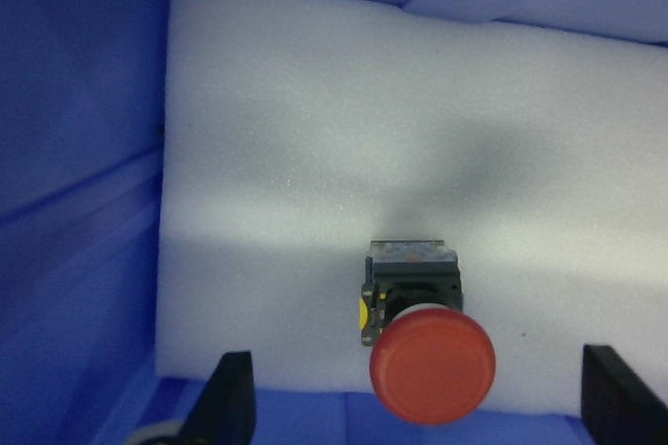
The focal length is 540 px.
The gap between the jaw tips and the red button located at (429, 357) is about 0.5 centimeters.
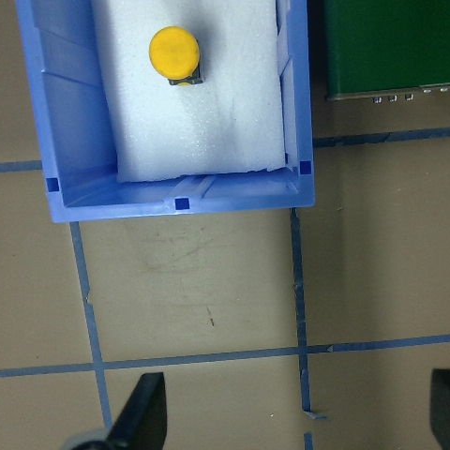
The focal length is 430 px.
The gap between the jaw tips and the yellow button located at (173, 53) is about 26.8 centimeters.
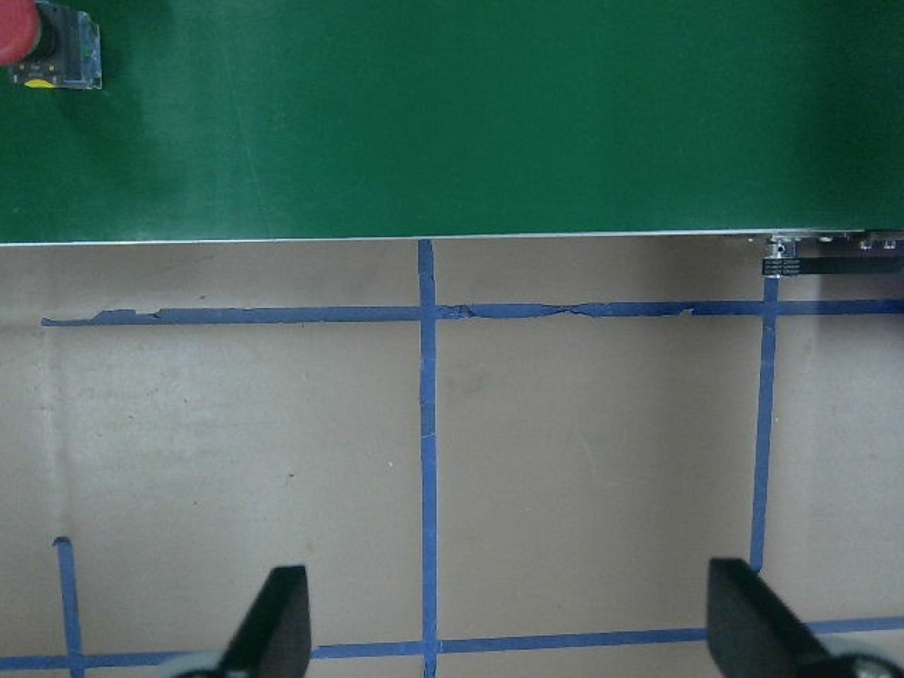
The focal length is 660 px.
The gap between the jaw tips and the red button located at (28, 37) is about 31.5 centimeters.
